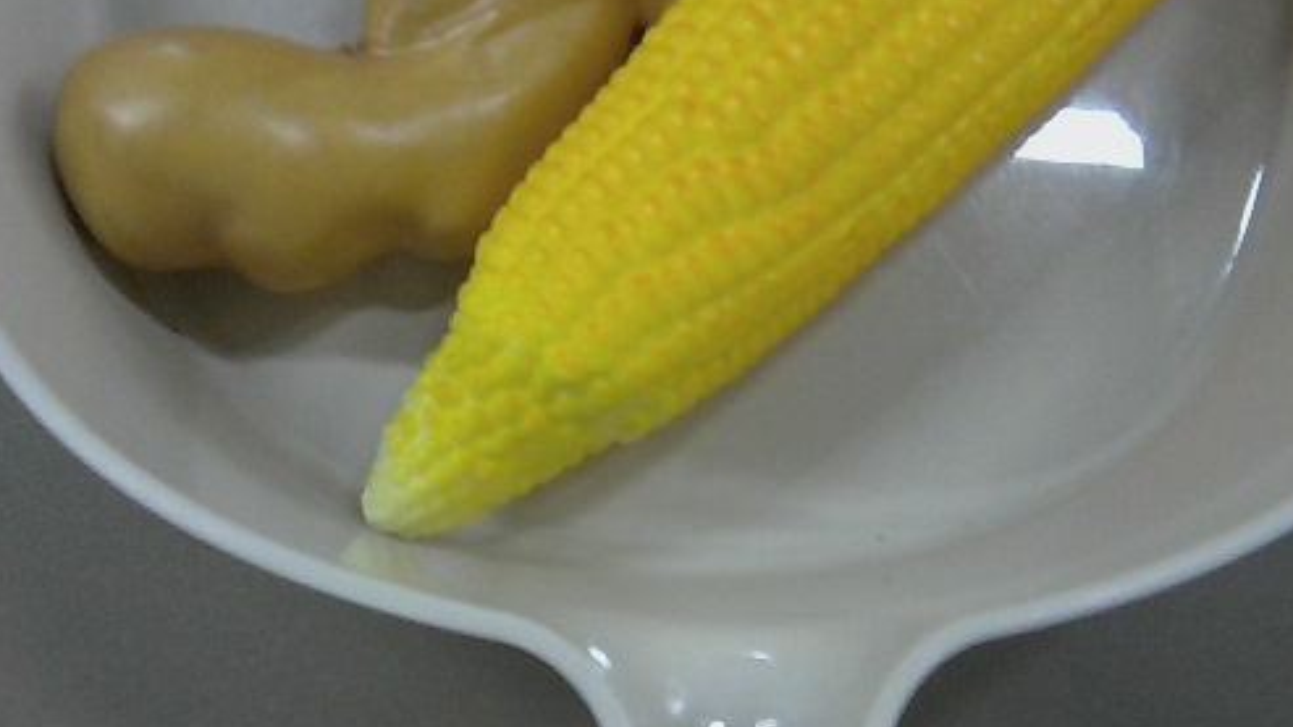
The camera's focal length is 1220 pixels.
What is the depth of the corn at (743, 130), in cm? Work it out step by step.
Real size ~ 4.5 cm
Edges: (654, 32), (867, 267)
Size in pixels = sqrt((867 - 654)**2 + (267 - 32)**2) = 317 px
Distance from the camera = focal length * real size / size in pixels = 1220 * 4.5 / 317 = 17.3 cm
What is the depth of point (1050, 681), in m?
0.201
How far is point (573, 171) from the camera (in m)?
0.169
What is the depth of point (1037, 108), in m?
0.181
